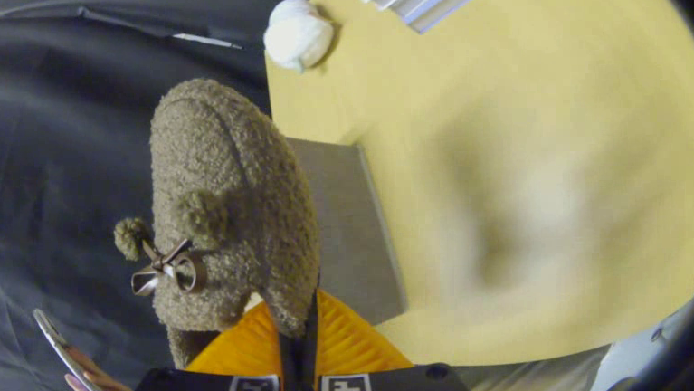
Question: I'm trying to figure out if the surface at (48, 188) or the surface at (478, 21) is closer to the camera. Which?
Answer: surface at (478, 21)

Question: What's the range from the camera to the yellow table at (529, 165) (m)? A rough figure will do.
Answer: 0.26

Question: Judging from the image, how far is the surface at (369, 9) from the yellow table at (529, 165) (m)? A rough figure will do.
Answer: 0.40

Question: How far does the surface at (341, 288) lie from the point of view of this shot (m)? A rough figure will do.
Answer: 0.29

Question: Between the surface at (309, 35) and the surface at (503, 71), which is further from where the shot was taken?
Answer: surface at (309, 35)

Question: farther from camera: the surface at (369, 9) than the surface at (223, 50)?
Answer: no

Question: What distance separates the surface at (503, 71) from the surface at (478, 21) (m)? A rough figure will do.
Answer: 0.09

